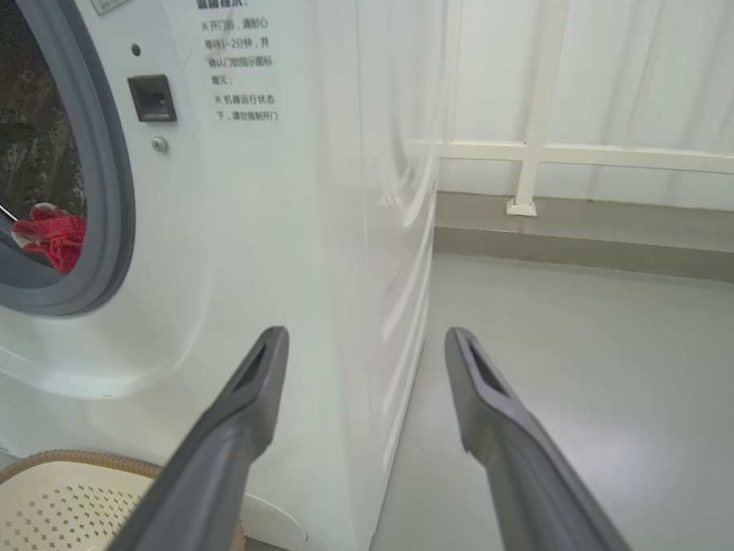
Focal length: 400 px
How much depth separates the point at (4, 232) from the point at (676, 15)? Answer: 0.484 metres.
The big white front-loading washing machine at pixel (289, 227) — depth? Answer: 0.191 metres.
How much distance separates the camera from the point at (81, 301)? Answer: 0.294 metres.
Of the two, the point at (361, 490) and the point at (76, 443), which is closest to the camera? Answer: The point at (361, 490).
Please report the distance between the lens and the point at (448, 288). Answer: 0.888 metres.
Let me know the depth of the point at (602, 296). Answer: 0.859 metres.
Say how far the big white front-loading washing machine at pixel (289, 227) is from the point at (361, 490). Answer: 0.246 metres.
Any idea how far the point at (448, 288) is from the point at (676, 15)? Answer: 0.746 metres.
